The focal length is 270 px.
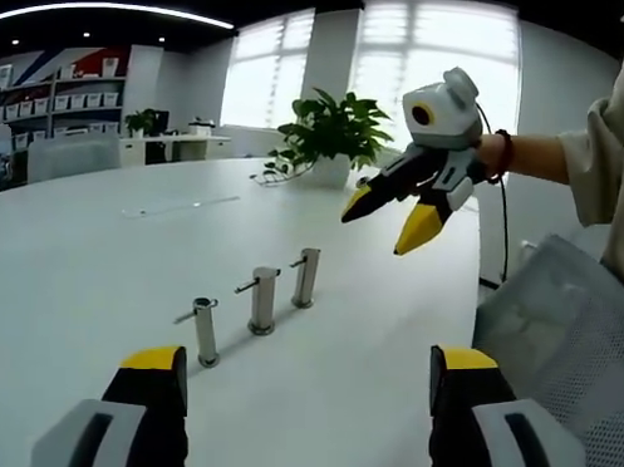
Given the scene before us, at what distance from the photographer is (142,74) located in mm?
3645

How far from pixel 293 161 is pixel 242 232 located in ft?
1.571

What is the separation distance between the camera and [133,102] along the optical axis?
12.189 feet

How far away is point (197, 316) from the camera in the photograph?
0.557 feet

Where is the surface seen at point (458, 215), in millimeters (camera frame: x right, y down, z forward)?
(586, -72, 944)

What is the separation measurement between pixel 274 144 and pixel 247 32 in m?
2.172

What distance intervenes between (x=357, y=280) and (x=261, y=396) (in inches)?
8.87

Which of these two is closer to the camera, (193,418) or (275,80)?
(193,418)

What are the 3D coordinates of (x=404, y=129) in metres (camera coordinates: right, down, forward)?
(0.901, -0.996, 2.321)

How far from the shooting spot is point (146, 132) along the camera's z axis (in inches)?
107.72

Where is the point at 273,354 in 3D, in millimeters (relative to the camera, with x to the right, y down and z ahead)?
(-34, 108, 218)

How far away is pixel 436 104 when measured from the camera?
212mm

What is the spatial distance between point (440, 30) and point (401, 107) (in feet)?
3.181

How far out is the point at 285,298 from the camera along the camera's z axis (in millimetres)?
302

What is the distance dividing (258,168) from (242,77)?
10.938ft

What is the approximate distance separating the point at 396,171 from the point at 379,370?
0.197 metres

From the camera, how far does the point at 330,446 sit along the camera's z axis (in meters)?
0.140

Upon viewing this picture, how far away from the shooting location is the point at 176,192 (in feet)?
2.052

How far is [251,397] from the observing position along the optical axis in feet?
0.562

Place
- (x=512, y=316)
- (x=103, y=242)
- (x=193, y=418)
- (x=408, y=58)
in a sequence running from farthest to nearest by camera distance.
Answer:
(x=408, y=58), (x=103, y=242), (x=512, y=316), (x=193, y=418)

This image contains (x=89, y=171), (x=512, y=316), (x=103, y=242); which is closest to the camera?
(x=512, y=316)

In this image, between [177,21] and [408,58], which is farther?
[177,21]

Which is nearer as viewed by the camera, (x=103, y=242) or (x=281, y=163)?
(x=103, y=242)
